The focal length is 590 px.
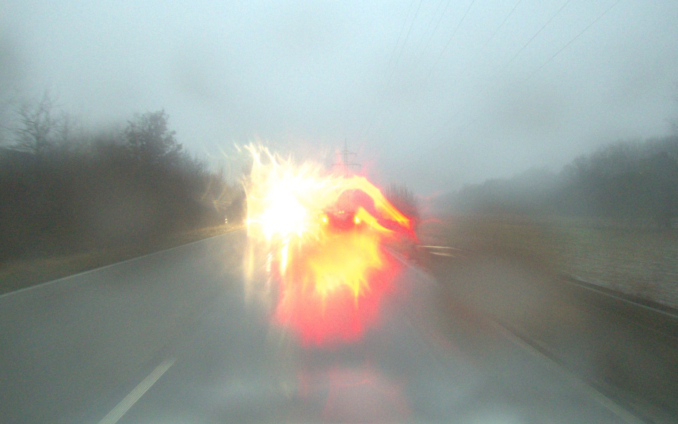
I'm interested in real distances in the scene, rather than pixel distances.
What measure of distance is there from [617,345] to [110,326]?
6018 millimetres

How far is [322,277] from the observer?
2008 cm

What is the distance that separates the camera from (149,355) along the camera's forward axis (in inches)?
245

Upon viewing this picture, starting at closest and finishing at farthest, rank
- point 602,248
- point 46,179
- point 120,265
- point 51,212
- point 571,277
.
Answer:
point 602,248 → point 571,277 → point 120,265 → point 51,212 → point 46,179

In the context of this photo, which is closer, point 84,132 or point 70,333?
point 70,333

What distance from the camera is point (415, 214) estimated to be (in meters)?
43.6

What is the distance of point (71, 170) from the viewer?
26061 millimetres

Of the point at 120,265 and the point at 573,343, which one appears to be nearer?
the point at 573,343

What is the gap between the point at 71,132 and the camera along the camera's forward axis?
25.5 m

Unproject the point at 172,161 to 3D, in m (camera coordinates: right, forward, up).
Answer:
(-10.51, 37.35, 3.05)

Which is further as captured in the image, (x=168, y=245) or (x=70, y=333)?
(x=168, y=245)

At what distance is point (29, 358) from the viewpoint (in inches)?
240

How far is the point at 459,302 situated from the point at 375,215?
93.6 feet

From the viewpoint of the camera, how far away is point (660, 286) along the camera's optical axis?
6050mm

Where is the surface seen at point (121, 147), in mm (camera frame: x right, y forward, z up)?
(-13394, 36400, 3814)

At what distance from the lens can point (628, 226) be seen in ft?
20.8

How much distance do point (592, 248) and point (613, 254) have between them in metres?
0.23

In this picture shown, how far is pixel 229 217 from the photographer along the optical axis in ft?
125

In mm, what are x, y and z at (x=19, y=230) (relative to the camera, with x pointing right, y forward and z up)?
(-10533, 19469, -584)

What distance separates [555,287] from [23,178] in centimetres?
1930

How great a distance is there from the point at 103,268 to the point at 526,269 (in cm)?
994

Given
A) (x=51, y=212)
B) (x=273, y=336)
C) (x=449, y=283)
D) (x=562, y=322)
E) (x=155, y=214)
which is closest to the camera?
(x=273, y=336)

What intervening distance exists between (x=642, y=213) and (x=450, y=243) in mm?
10494
